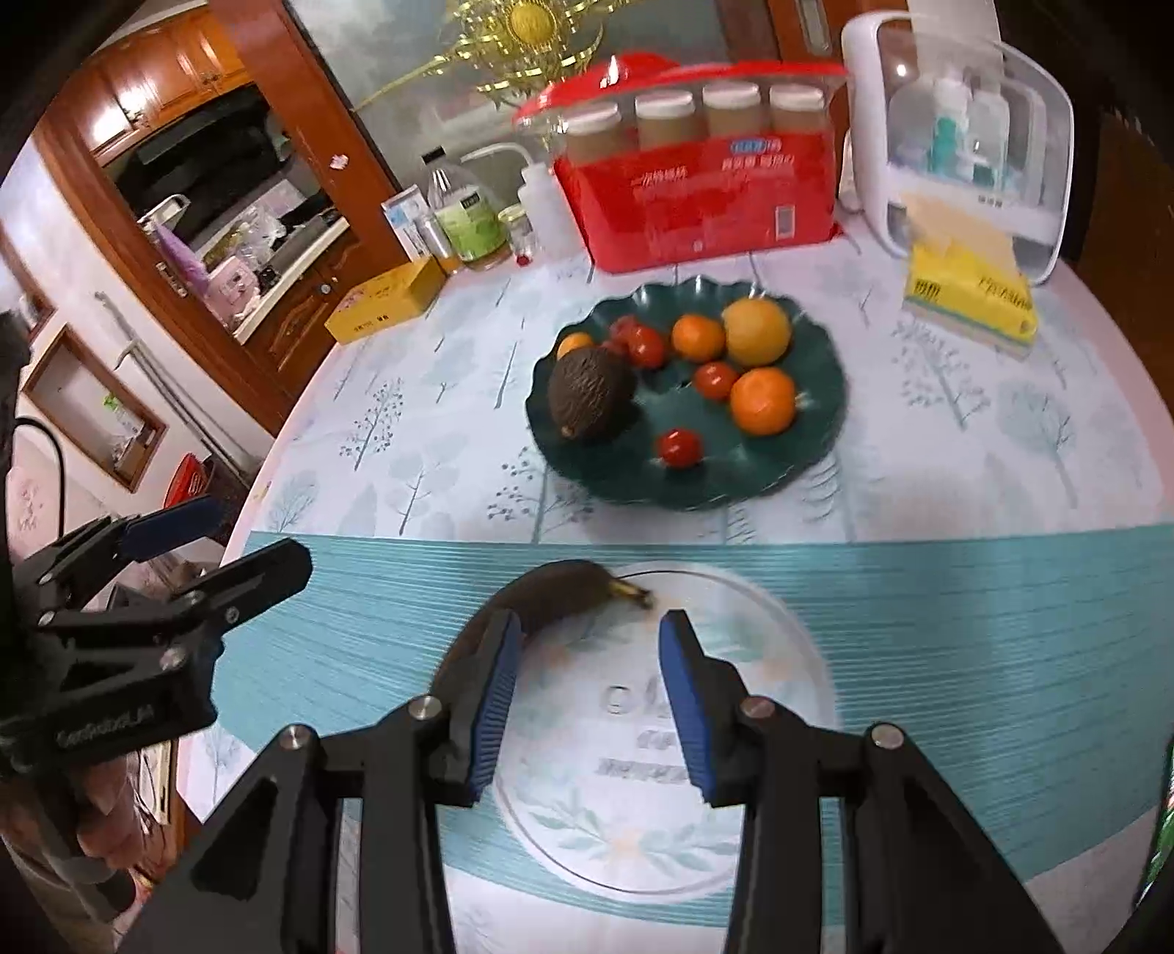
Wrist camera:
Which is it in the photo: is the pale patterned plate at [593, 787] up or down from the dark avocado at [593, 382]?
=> Down.
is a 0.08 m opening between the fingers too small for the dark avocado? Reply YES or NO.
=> NO.
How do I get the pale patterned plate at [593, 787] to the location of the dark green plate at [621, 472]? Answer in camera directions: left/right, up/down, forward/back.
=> 0.020 m to the right, 0.178 m up and 0.090 m forward.
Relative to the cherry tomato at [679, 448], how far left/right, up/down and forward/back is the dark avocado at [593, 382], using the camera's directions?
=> 0.054 m to the left, 0.046 m up and 0.012 m forward.
